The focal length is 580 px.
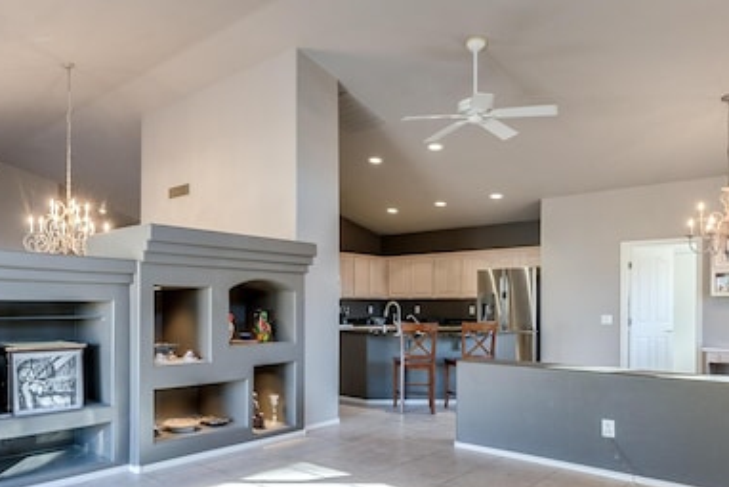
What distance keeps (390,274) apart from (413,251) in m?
0.60

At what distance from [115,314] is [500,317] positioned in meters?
6.52

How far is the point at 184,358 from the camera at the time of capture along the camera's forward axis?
443 centimetres

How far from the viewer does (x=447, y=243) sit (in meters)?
10.7

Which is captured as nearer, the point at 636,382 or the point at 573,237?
the point at 636,382

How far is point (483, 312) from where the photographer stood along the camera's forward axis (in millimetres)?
9388

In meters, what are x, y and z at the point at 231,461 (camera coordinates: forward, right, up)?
(4.22, -1.02, -1.68)

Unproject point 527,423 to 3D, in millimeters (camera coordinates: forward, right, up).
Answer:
(4538, 1225, -1386)

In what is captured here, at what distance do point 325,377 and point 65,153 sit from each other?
594 centimetres

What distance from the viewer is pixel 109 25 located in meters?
4.80

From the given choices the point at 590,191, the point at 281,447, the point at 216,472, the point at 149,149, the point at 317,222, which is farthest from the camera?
the point at 590,191

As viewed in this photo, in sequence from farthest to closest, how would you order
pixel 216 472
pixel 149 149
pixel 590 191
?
1. pixel 590 191
2. pixel 149 149
3. pixel 216 472

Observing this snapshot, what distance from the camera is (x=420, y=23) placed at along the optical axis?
5.09 meters

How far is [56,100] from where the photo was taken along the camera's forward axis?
6557 mm

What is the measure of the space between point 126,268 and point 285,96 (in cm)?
252

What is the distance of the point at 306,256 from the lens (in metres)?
5.24

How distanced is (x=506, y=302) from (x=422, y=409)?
3.06 m

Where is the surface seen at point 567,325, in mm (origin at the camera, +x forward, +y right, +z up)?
(8750, 2860, -1216)

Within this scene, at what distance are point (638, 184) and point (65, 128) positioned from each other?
775cm

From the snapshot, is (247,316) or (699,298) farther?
(699,298)

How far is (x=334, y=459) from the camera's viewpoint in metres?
4.38

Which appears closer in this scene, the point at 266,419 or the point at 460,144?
the point at 266,419

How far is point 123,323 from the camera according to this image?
390cm
